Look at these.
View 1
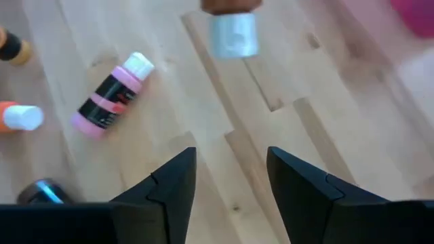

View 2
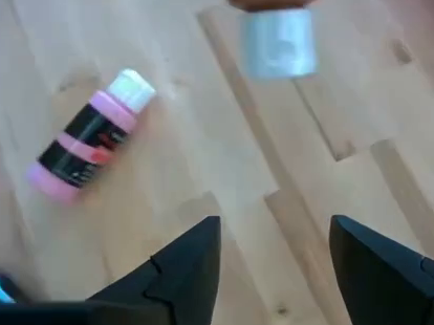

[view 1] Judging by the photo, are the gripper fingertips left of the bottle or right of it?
right

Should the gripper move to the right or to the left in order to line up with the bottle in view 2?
left

